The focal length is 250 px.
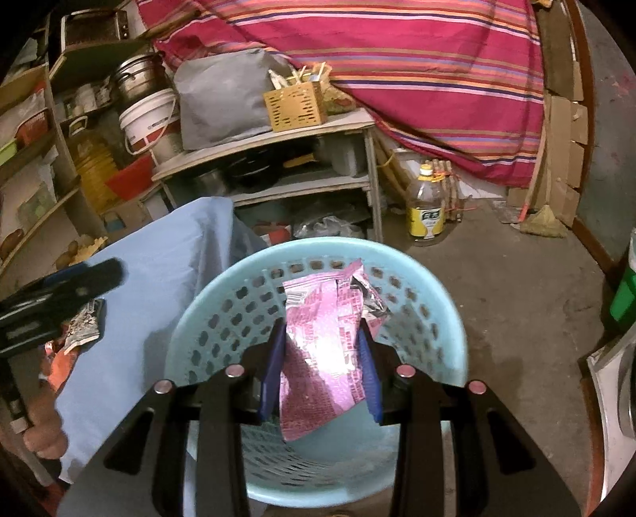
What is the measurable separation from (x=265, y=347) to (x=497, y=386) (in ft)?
2.521

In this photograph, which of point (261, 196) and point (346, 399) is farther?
point (261, 196)

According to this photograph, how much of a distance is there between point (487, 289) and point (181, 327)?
939 millimetres

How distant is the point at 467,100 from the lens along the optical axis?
0.728m

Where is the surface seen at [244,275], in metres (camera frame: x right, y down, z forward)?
(-0.082, 0.015, 0.261)

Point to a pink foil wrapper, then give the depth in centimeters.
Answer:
(321, 358), 10.4 centimeters

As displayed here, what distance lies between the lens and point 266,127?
2.241ft

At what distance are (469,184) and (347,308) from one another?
132.5cm

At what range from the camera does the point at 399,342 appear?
267 millimetres

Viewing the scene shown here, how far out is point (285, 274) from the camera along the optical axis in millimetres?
285

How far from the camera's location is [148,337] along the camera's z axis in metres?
0.227

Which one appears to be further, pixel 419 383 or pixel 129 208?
pixel 129 208

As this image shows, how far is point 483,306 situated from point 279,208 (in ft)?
2.914

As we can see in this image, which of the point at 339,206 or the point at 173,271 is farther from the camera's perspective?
the point at 339,206

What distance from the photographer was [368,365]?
8.6cm

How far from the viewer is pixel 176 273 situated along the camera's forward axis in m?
0.308

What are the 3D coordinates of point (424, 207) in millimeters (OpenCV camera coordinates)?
(410, -208, 874)

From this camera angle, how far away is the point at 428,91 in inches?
29.08
